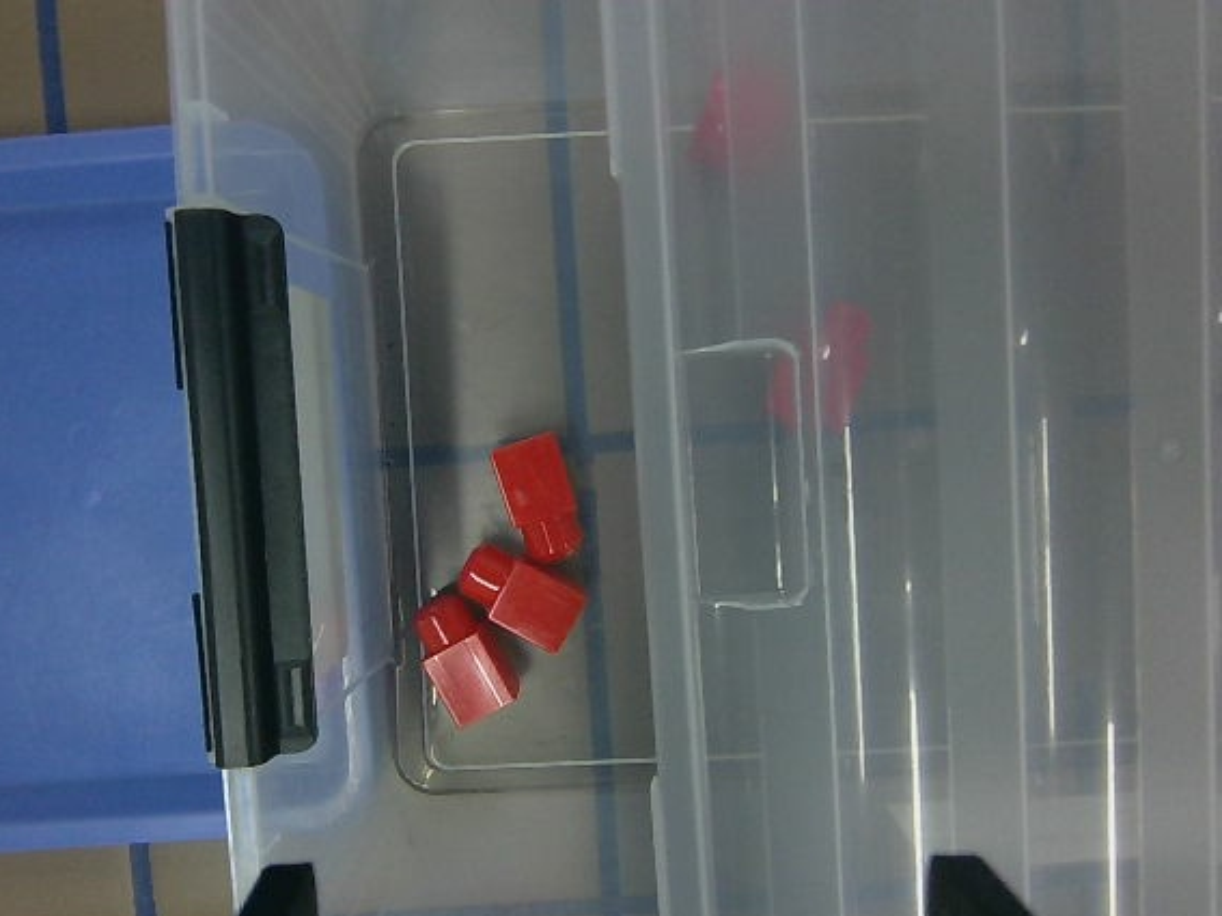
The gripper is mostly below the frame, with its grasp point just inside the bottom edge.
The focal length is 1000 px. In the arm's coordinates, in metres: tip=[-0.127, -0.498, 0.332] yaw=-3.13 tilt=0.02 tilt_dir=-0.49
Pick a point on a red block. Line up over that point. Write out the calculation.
Red block: at (524, 598)
Spot straight below the gripper: (574, 580)
Error right in the picture ≈ -0.022 m
Error up in the picture ≈ -0.007 m
Picture right, in the arm's axes = (cos(yaw), sin(yaw)) = (cos(-3.13), sin(-3.13)) = (-1.000, -0.012)
Picture up, in the arm's axes = (-sin(yaw), cos(yaw)) = (0.012, -1.000)
Move = error right · picture right + error up · picture up = -0.022 · (-1.000, -0.012) + (-0.007) · (0.012, -1.000) = (0.022, 0.007) m
Target = tip + move = (-0.127, -0.498) + (0.022, 0.007) = (-0.105, -0.491) m
Length of the move = √(0.022² + 0.007²) = 0.023 m
Already lined up (within 0.02 m)? 0.023 ≥ 0.02, so no
